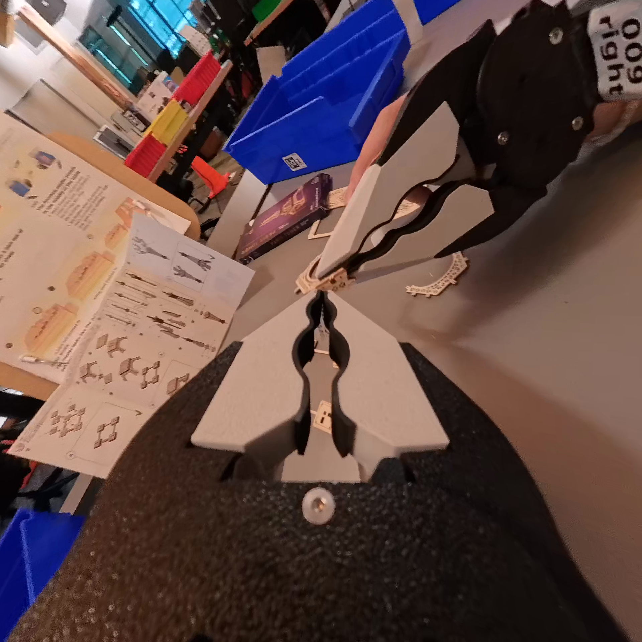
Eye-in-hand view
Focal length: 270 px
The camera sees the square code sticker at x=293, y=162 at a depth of 48 cm.
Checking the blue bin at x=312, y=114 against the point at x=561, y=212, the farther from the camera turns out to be the blue bin at x=312, y=114.
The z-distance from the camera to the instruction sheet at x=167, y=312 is 39 cm.
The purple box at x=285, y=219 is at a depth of 43 cm.
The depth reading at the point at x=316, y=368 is 29 cm.
